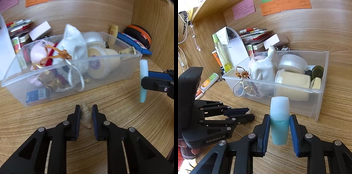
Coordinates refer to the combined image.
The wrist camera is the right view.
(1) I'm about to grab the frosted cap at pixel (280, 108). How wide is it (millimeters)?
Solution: About 24 mm across.
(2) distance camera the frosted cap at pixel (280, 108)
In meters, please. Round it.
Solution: The depth is 0.12 m.
